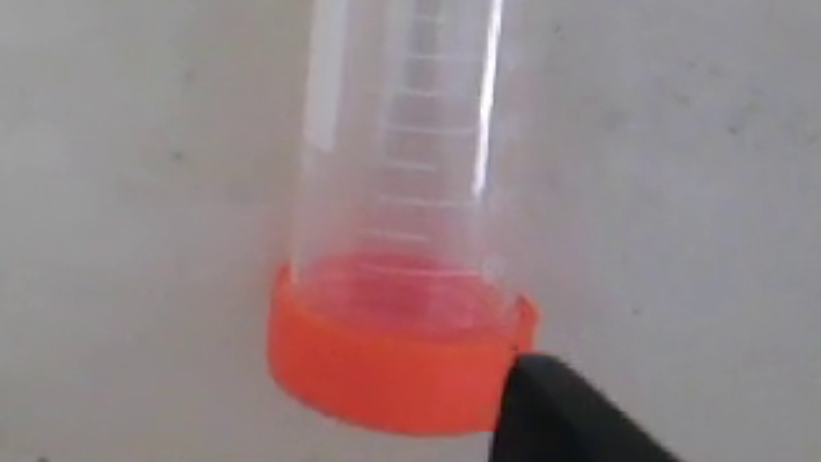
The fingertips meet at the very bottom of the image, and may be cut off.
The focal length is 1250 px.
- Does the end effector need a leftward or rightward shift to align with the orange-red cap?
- right
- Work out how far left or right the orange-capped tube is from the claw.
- 0.024m right
